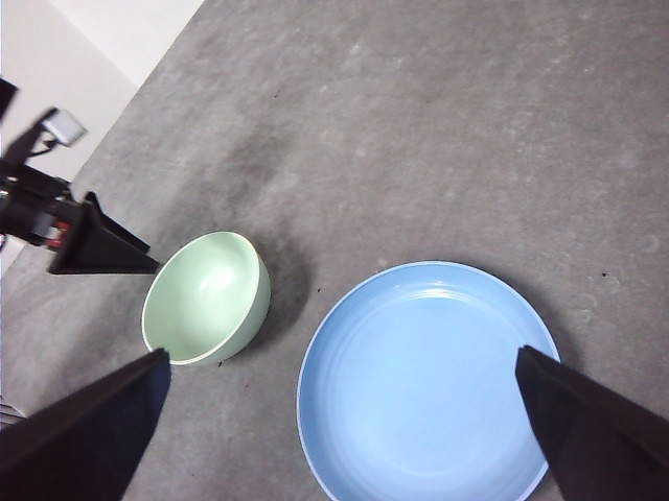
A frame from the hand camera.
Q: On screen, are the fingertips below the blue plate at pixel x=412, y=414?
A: no
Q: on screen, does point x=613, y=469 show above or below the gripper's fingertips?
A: below
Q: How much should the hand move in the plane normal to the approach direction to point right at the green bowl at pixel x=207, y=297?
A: left by 14.7 cm and down by 16.3 cm
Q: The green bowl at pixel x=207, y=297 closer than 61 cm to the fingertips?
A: yes
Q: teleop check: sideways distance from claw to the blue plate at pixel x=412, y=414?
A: right by 5.1 cm
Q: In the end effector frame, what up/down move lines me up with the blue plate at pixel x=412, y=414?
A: down by 17.2 cm
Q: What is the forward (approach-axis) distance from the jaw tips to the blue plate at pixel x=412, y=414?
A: approximately 18.0 cm
